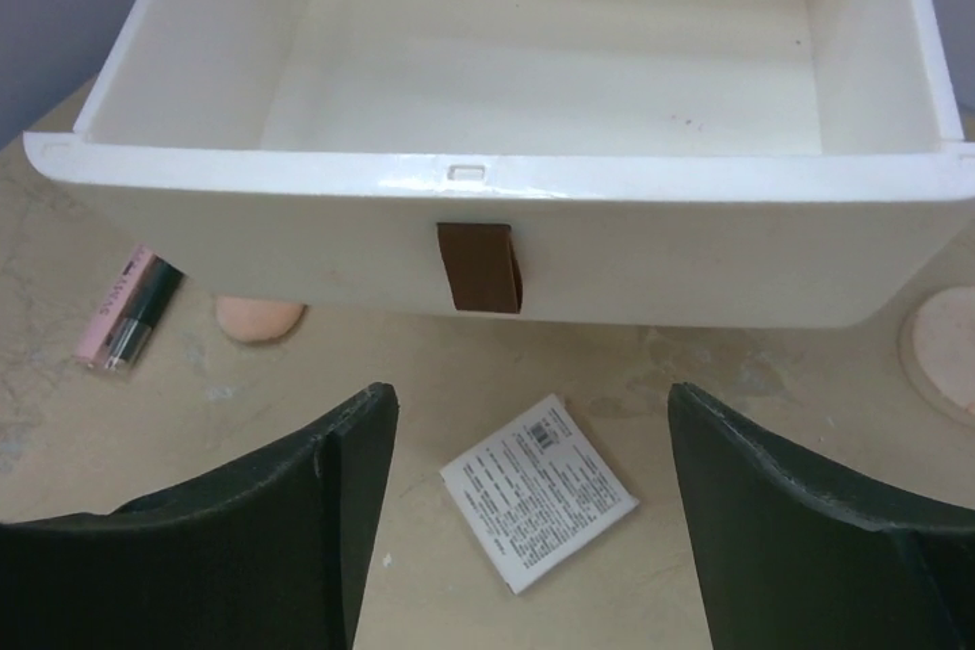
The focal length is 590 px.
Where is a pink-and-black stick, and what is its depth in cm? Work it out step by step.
Location: (134, 312)
Endpoints: (106, 300), (154, 328)
Size in pixels = sqrt((154 - 106)^2 + (328 - 300)^2) = 56 px
Actual size ≈ 3.7 cm
Distance from the camera = focal length * actual size / size in pixels = 590 * 3.7 / 56 = 39.0 cm
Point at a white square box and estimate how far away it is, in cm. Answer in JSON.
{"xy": [538, 490], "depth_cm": 32.4}
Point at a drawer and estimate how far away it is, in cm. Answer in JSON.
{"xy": [291, 244], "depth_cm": 18.0}
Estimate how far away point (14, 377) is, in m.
0.388
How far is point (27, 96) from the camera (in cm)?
50.9
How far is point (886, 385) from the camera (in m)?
0.341
